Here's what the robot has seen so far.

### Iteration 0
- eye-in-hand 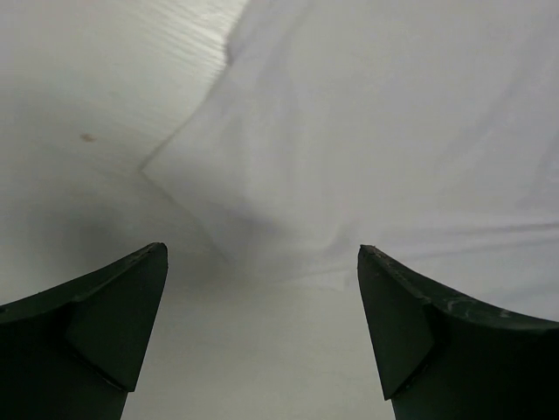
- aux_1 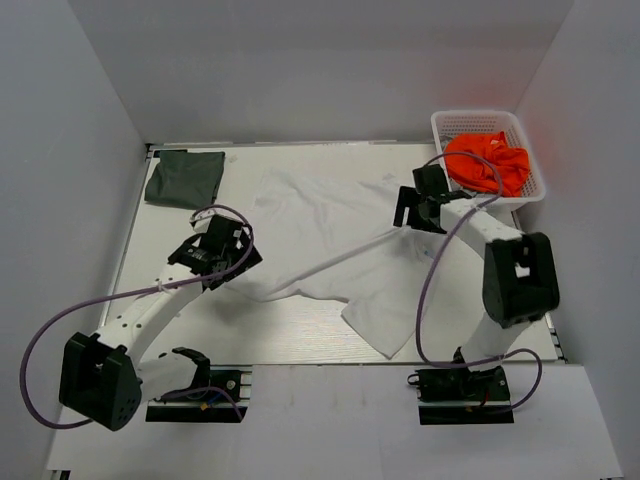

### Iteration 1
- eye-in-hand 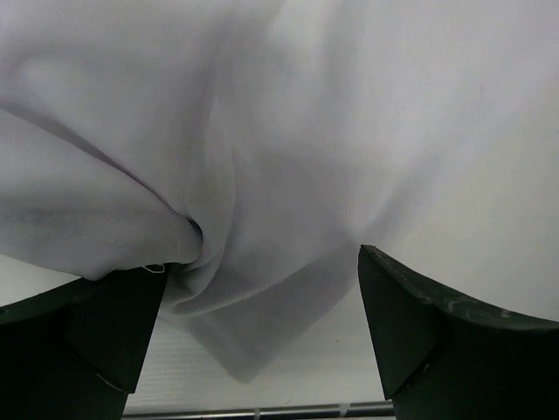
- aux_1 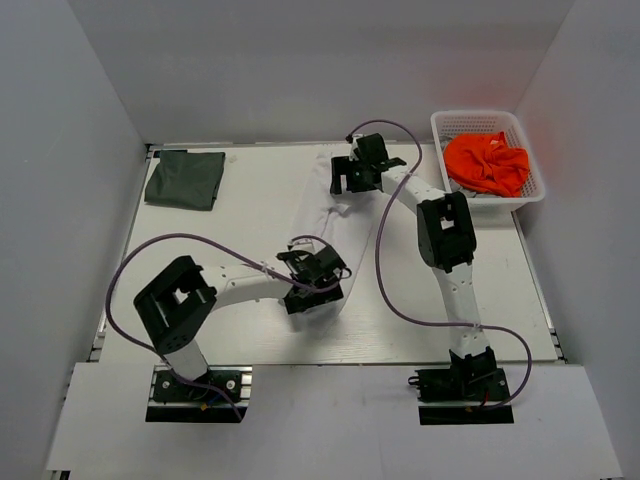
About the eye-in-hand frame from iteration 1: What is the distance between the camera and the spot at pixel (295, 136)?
The spot at pixel (295, 136) sits about 5.5 in away.
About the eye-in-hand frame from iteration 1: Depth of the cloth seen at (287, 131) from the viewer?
Depth: 5.4 in.
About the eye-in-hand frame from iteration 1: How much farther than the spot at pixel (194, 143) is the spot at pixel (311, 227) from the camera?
1.2 in behind.
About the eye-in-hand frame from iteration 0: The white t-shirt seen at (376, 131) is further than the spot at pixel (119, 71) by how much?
by 2.0 in
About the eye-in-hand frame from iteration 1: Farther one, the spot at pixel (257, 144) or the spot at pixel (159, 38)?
The spot at pixel (257, 144) is the more distant one.
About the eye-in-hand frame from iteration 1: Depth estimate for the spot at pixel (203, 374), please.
About 8.0 in.
